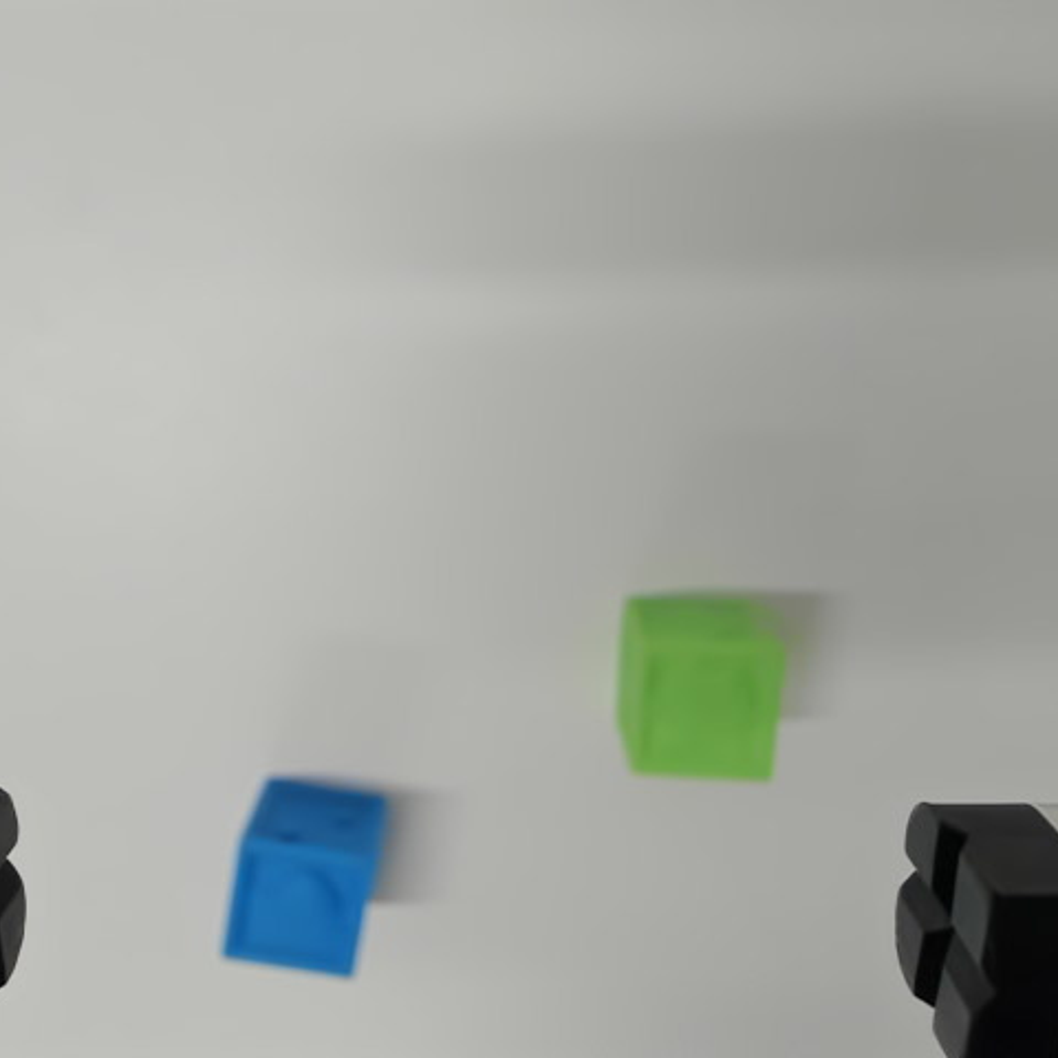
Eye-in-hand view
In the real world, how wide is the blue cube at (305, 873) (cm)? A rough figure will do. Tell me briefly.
Approximately 6 centimeters.
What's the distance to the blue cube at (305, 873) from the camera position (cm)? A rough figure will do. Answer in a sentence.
Its depth is about 45 centimeters.
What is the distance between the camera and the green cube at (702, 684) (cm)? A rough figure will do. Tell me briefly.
Approximately 43 centimeters.
